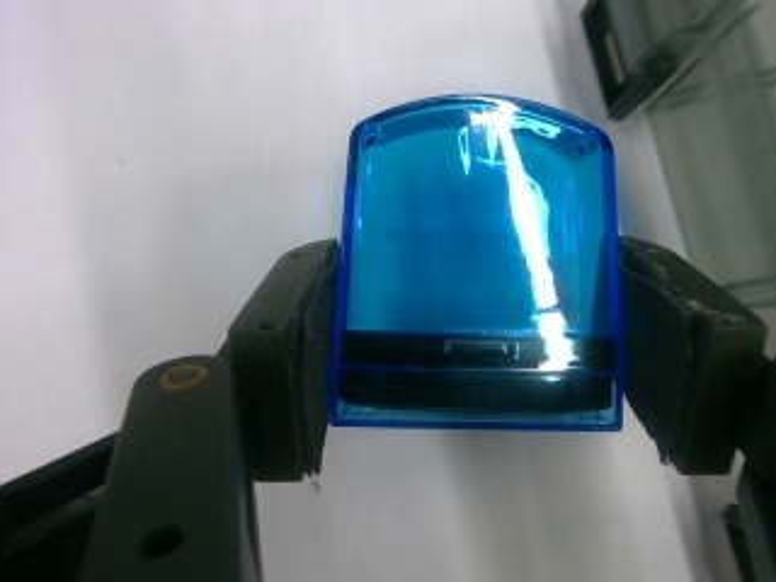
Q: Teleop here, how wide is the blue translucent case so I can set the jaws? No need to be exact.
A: Roughly 5 centimeters.
